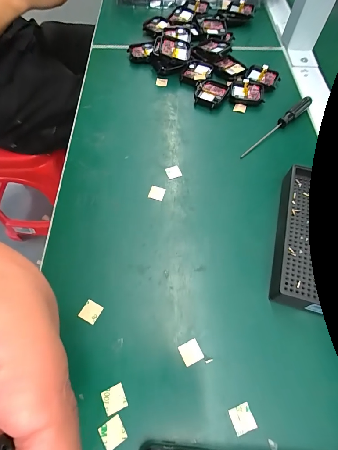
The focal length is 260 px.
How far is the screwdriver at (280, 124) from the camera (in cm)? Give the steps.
Edges: (240, 158), (311, 98)
Actual size parallel to the image plane: about 11.2 cm
Size in pixels = sqrt((311 - 240)^2 + (158 - 98)^2) = 93 px
Depth = focal length * actual size / size in pixels = 260 * 11.2 / 93 = 31.3 cm
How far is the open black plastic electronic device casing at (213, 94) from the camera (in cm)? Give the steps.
Edges: (194, 94), (228, 94)
Actual size parallel to the image plane: about 4.5 cm
Size in pixels = 228 - 194 = 34 px
Depth = focal length * actual size / size in pixels = 260 * 4.5 / 34 = 34.4 cm
